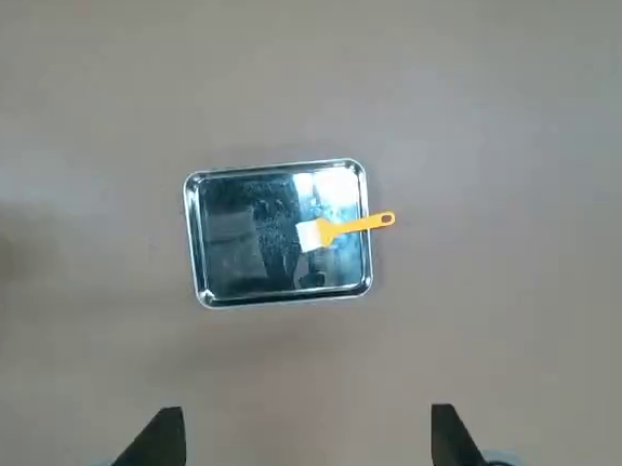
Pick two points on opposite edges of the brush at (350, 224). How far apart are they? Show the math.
True span ≈ 14.6 cm
Edges: (298, 238), (394, 214)
Span in the image = sqrt((394 - 298)^2 + (238 - 214)^2) = 99 px
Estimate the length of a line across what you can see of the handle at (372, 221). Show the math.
True span ≈ 8.5 cm
Edges: (337, 228), (394, 217)
Span in the image = sqrt((394 - 337)^2 + (228 - 217)^2) = 58 px
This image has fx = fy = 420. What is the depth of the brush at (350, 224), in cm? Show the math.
Depth = focal length * true span / span in the image = 420 * 14.6 / 99 = 61.9 cm
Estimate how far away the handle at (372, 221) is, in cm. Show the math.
Depth = focal length * true span / span in the image = 420 * 8.5 / 58 = 61.6 cm
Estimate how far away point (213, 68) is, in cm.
60.4
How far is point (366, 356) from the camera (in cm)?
65.6
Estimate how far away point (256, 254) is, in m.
0.635
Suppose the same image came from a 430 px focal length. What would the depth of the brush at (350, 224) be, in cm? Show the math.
Depth = focal length * true span / span in the image = 430 * 14.6 / 99 = 63.4 cm
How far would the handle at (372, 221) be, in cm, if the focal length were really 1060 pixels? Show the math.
Depth = focal length * true span / span in the image = 1060 * 8.5 / 58 = 155.3 cm
